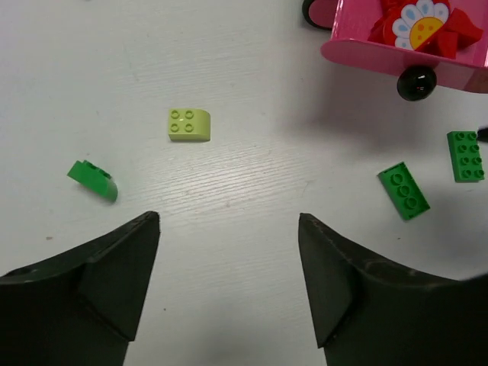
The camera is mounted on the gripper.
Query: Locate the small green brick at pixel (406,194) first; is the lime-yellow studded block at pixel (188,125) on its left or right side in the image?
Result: left
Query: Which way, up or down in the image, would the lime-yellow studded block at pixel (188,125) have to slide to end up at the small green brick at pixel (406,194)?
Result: down
